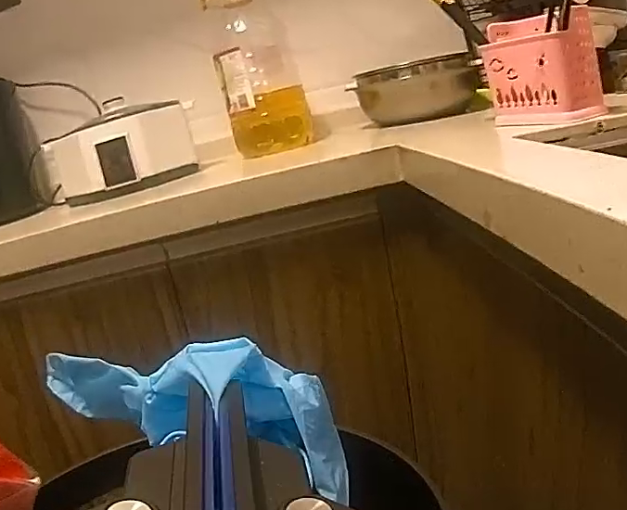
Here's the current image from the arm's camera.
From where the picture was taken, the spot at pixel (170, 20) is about 119.2 centimeters away.
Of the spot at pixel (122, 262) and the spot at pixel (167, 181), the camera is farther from the spot at pixel (167, 181).
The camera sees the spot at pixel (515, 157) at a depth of 44.9 centimeters.
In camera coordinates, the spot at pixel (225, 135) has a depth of 125.8 centimeters.
